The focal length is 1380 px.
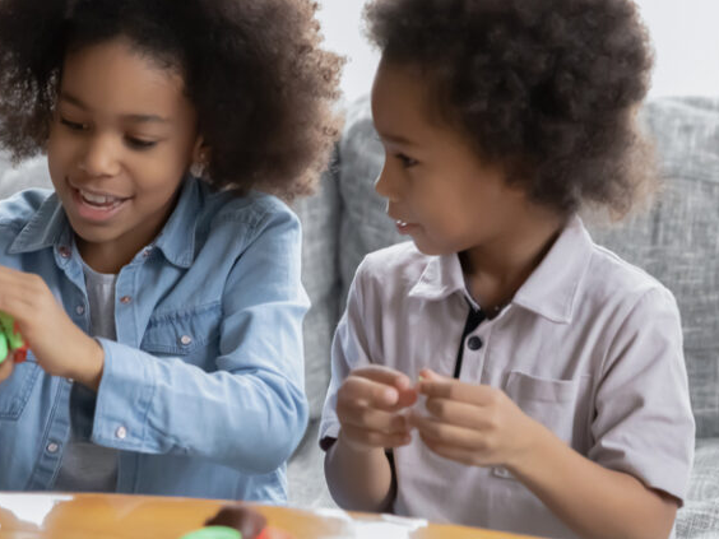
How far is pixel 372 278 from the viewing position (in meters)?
1.43

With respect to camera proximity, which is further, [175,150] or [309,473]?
[309,473]

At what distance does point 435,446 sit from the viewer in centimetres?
109

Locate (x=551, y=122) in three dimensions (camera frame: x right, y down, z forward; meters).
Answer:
(0.17, -0.13, 1.27)

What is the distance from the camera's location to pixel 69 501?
103 centimetres

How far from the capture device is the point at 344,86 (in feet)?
9.38

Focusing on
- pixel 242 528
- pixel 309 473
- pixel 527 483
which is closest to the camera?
pixel 242 528

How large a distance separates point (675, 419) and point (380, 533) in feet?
1.29

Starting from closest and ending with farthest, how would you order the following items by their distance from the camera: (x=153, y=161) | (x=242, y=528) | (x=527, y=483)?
(x=242, y=528)
(x=527, y=483)
(x=153, y=161)

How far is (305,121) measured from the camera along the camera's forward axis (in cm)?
152

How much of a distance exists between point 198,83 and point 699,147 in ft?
2.97

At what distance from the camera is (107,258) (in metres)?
1.49

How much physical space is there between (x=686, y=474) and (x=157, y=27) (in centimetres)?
67

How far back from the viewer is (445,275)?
1.37 metres

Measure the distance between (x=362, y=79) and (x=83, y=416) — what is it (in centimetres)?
151

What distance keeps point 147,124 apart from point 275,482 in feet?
1.35

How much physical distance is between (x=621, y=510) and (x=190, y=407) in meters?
0.39

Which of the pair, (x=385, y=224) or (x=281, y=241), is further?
(x=385, y=224)

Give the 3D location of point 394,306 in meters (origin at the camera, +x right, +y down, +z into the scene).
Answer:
(0.04, 0.04, 1.40)

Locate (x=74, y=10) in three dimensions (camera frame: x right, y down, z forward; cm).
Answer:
(-29, -26, 140)

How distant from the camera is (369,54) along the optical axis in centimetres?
283

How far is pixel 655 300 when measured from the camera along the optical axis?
50.9 inches

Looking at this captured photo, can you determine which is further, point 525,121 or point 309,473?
point 309,473
